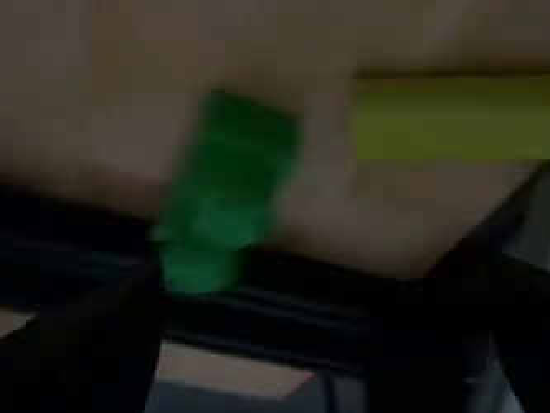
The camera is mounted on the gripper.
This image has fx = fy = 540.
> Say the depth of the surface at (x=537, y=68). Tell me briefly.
The surface at (x=537, y=68) is at a depth of 5.9 inches.
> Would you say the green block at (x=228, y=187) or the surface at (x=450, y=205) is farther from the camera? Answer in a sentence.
Of the green block at (x=228, y=187) and the surface at (x=450, y=205), the one farther from the camera is the surface at (x=450, y=205).
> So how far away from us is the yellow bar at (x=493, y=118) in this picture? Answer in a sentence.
In this image, the depth of the yellow bar at (x=493, y=118) is roughly 5.9 inches.
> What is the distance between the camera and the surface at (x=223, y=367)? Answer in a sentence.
The camera sees the surface at (x=223, y=367) at a depth of 12.9 inches.
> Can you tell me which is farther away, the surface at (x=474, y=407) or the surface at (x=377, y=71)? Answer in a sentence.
In terms of distance to the camera, between the surface at (x=474, y=407) and the surface at (x=377, y=71) the larger belongs to the surface at (x=474, y=407).
